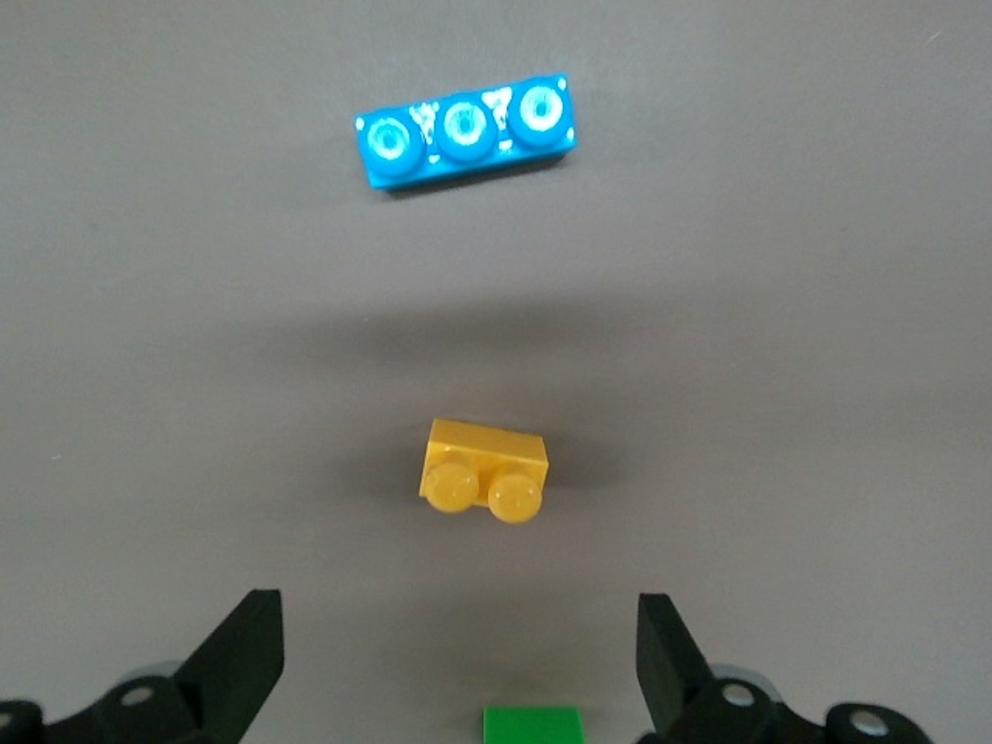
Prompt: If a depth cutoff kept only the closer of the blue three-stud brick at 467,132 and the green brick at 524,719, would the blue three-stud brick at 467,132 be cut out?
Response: No.

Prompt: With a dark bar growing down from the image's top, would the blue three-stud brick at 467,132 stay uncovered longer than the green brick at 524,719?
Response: No.

